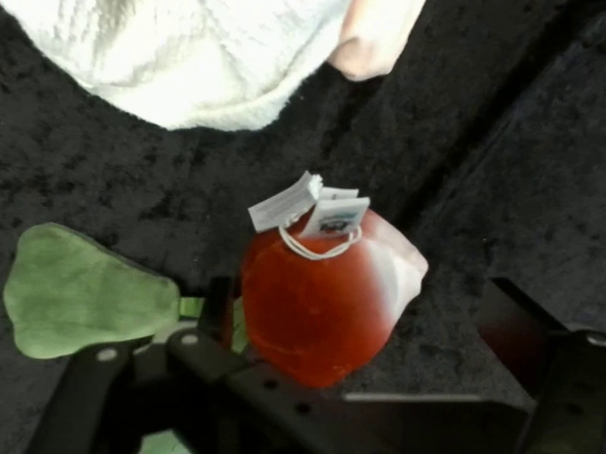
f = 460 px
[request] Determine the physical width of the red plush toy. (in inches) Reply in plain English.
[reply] Just about 3.5 inches.
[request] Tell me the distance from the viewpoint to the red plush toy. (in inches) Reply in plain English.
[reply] 6.7 inches.
